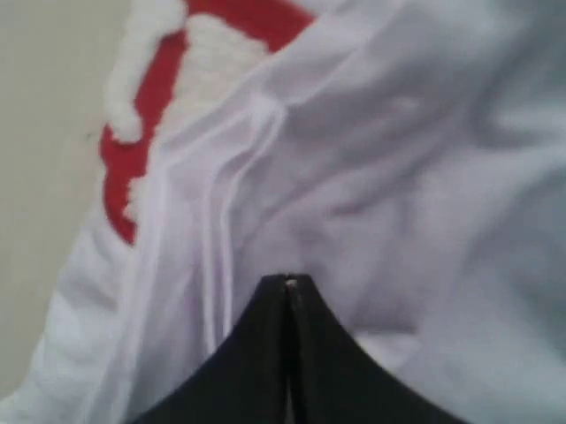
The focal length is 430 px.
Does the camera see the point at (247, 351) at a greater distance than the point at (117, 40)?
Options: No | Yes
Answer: No
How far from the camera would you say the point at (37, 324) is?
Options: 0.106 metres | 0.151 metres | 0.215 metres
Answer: 0.215 metres
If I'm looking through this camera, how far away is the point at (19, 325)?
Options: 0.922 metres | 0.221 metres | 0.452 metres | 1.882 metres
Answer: 0.221 metres
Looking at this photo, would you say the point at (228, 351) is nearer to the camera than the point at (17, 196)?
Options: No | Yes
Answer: Yes
